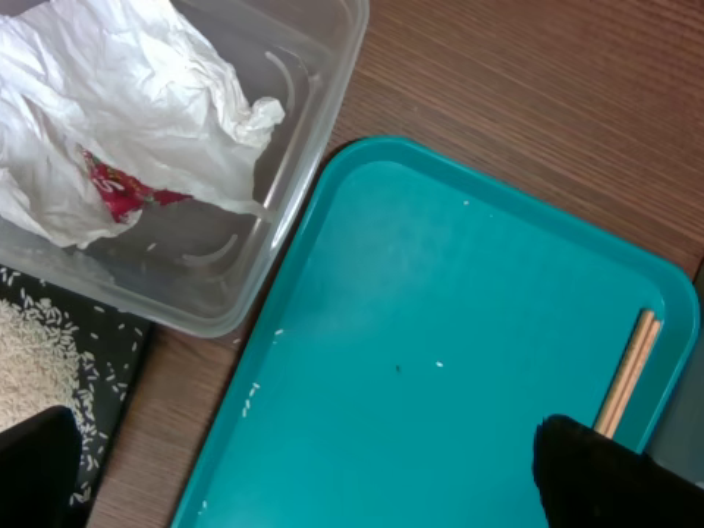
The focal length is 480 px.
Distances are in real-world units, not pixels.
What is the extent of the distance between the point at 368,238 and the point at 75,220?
185 mm

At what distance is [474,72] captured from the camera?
0.34 meters

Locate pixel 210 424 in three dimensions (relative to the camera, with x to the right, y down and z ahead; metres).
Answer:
(-0.101, 0.114, 0.329)

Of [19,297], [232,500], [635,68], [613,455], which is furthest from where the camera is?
[635,68]

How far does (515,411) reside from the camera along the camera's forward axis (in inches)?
14.43

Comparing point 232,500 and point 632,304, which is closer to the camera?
point 232,500

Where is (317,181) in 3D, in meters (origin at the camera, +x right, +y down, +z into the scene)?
(-0.024, -0.056, 0.320)

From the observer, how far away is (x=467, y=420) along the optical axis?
1.182 ft

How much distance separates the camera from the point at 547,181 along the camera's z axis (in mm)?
358

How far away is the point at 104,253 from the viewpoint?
0.943ft

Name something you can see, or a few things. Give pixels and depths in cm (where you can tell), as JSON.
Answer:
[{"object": "clear tub", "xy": [308, 132]}, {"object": "black tray", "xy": [110, 383], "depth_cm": 31.1}, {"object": "teal tray", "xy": [455, 323], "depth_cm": 35.1}, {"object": "crumpled napkin", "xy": [118, 101], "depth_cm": 26.3}]

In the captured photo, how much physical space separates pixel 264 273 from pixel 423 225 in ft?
0.50

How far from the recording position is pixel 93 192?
26.7 centimetres

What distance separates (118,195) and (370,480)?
0.26 m

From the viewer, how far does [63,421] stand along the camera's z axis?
8.6cm

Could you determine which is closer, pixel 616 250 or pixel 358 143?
pixel 358 143

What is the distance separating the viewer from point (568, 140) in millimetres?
358

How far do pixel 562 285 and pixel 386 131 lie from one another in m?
0.17
